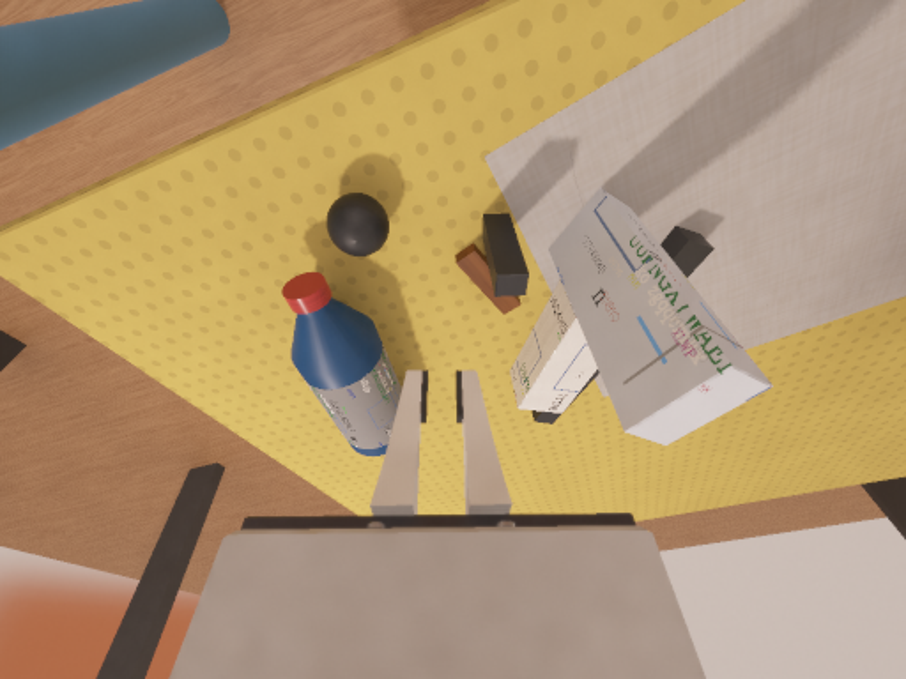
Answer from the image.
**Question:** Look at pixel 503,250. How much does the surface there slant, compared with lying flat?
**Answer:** Roughly 90°

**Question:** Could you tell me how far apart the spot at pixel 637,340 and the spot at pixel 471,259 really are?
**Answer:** Roughly 0.134 m

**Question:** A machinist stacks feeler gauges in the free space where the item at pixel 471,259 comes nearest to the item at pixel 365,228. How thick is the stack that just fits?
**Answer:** Roughly 0.055 m

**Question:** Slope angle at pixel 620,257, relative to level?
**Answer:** Roughly 90°

